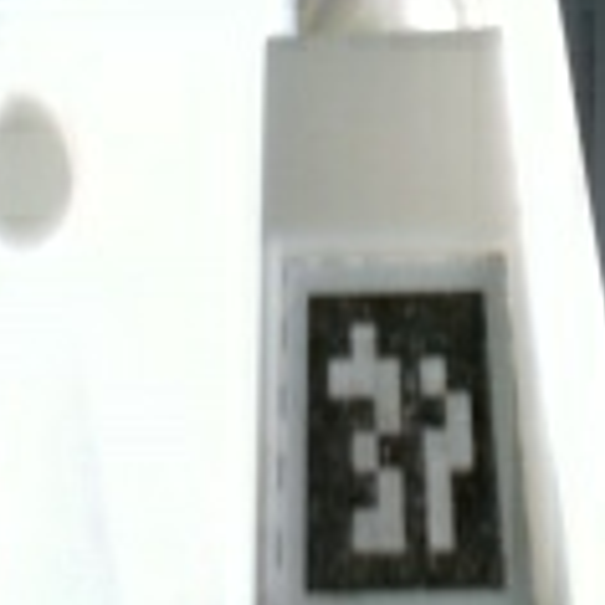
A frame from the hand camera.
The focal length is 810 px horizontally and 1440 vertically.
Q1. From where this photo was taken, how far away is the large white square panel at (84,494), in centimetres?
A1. About 21.9 cm

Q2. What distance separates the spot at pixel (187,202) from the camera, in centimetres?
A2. About 23.4 cm

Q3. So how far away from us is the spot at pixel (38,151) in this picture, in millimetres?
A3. About 221 mm

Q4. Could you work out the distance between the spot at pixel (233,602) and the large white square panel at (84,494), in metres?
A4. About 0.044 m

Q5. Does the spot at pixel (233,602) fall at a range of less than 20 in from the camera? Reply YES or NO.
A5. YES

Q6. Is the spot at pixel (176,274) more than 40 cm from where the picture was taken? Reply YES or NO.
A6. NO

